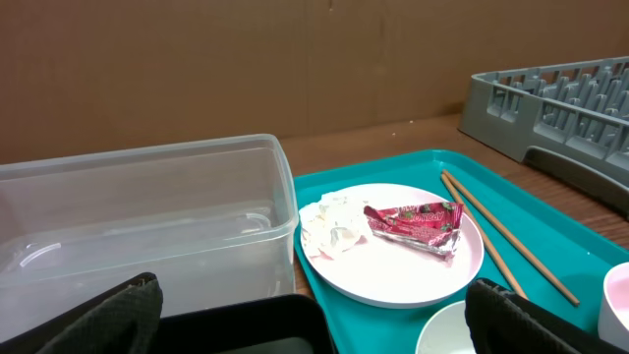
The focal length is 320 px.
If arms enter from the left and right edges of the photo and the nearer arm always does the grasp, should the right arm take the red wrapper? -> yes
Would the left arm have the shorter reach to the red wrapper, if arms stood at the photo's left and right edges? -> no
